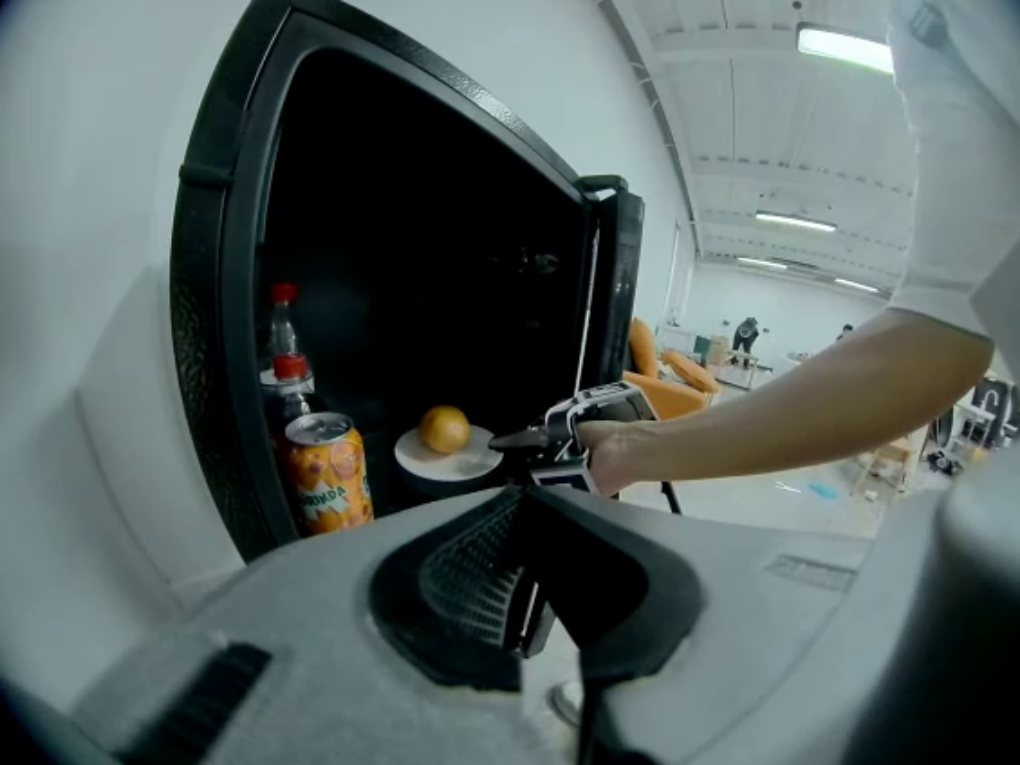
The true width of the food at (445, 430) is 3 in.
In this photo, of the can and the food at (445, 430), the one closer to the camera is the can.
